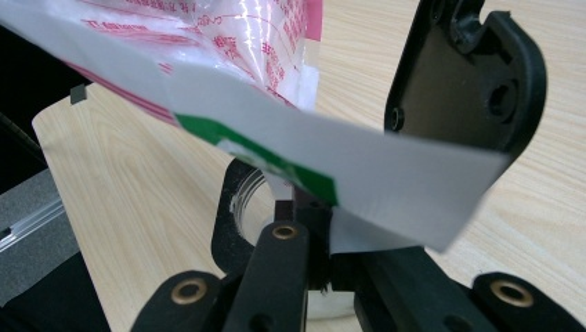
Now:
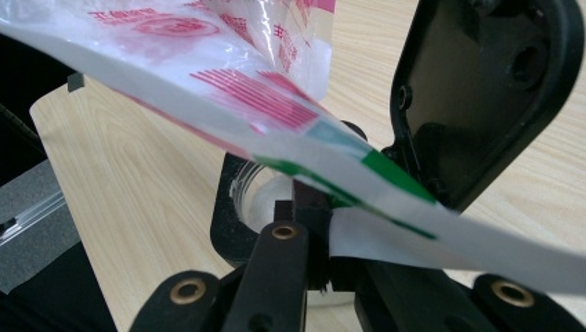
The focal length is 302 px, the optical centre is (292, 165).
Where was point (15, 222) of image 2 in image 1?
[10, 231]
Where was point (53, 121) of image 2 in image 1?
[54, 131]
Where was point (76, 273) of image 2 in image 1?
[74, 284]
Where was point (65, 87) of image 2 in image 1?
[68, 100]
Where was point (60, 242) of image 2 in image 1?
[55, 253]
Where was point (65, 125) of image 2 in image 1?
[67, 137]
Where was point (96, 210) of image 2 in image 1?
[96, 222]
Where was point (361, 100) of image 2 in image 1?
[357, 116]
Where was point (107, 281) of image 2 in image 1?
[106, 293]
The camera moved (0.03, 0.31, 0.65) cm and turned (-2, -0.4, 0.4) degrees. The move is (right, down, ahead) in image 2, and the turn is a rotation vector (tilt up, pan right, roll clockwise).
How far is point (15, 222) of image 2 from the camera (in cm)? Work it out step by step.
Same point in image 1: (10, 231)
Lens distortion: small
Corrected for the turn = (10, 231) rotated by (2, 0.4, -0.4) degrees = (16, 222)
Disparity in x = 16 - 15 = 1 px, too small to triangulate
Depth ≈ 113.1 cm
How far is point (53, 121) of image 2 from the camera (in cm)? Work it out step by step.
Same point in image 1: (54, 131)
Lens distortion: small
Corrected for the turn = (54, 131) rotated by (2, 0.4, -0.4) degrees = (56, 122)
Disparity in x = 56 - 53 = 3 px, too small to triangulate
Depth ≈ 36.9 cm
